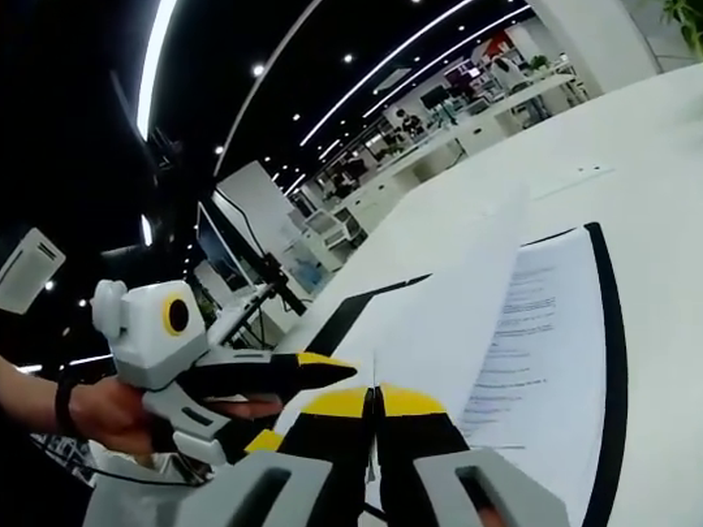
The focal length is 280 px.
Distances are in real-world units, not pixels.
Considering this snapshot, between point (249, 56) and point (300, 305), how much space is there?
3.231 meters

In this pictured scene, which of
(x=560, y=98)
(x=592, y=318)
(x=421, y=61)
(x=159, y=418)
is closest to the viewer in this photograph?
(x=159, y=418)

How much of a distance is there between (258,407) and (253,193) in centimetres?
488.8

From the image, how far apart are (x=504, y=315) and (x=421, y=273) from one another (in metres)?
0.222

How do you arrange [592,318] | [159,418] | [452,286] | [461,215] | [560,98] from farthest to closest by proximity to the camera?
[560,98] > [461,215] > [452,286] > [592,318] > [159,418]

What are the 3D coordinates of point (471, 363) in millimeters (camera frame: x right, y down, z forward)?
(101, 85, 205)

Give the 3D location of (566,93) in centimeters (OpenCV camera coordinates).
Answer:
(341.6, -282.2, 276.4)

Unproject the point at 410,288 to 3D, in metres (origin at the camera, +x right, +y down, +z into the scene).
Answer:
(0.090, 0.038, 0.412)

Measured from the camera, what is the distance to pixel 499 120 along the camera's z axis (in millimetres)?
1831

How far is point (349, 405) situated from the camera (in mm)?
88

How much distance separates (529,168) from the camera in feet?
1.533

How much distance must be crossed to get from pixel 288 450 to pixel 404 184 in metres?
2.844

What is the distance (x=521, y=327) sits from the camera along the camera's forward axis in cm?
19.6

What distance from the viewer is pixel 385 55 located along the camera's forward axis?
12.997 ft

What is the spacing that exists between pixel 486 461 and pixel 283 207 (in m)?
4.932

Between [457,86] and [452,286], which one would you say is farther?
[457,86]

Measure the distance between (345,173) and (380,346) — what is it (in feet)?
16.679

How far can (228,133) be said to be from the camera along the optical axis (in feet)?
11.440

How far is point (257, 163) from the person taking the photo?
4.815 meters

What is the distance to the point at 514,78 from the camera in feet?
9.437

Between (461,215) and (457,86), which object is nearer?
(461,215)

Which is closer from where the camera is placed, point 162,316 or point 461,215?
point 162,316

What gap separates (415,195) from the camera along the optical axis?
38.74 inches
